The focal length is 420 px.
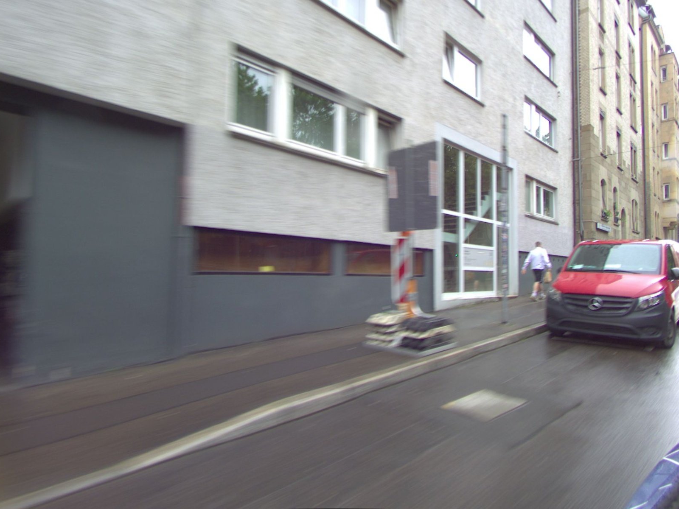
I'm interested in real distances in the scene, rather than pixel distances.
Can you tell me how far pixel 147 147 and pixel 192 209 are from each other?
0.96 metres

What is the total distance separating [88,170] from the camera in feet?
16.3

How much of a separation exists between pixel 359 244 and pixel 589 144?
57.9 ft

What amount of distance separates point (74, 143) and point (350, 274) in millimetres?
5014

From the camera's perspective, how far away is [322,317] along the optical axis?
25.2ft

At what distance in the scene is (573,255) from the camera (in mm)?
8507

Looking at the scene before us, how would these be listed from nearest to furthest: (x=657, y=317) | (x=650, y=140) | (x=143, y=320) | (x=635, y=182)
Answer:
1. (x=143, y=320)
2. (x=657, y=317)
3. (x=635, y=182)
4. (x=650, y=140)

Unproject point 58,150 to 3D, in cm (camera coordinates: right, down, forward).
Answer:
(-321, -114, 479)

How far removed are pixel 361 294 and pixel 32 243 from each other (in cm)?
550

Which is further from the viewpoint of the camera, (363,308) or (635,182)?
(635,182)

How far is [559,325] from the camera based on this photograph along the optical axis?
7.55 meters

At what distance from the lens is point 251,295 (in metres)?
6.62

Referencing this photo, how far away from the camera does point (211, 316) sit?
20.3 feet

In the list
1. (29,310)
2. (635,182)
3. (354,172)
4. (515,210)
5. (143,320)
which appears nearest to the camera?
(29,310)

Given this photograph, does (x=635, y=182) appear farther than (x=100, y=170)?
Yes

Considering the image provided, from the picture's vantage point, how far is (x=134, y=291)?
5.34 metres

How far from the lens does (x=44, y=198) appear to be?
466 centimetres

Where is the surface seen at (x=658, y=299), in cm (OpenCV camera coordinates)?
(515, 70, 683)

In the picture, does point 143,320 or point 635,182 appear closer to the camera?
point 143,320

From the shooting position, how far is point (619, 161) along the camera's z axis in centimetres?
2415

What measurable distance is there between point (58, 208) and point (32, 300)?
1.01 m

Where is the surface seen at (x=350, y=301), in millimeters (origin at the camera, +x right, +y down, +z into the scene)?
(215, 888, 8232)

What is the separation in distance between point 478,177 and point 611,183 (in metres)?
12.6
